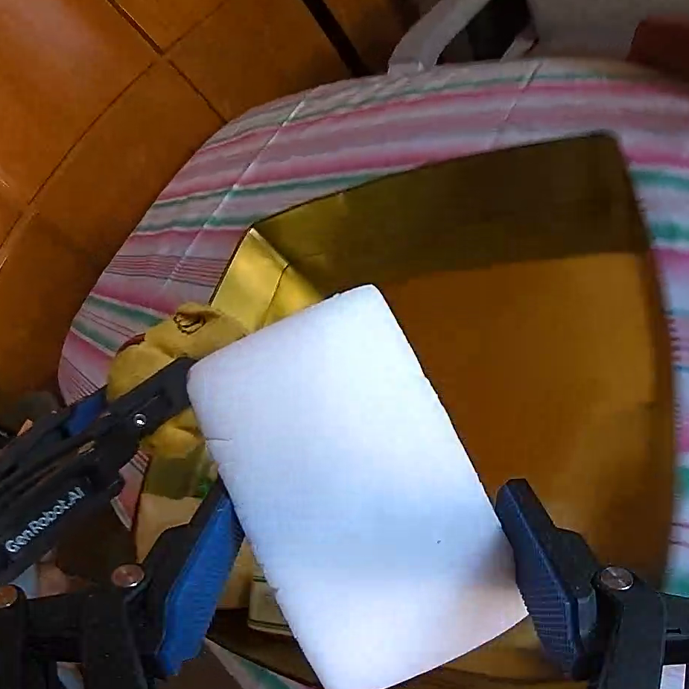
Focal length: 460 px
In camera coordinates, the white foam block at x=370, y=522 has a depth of 4.2 in.
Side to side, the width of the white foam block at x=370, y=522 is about 2.3 in.
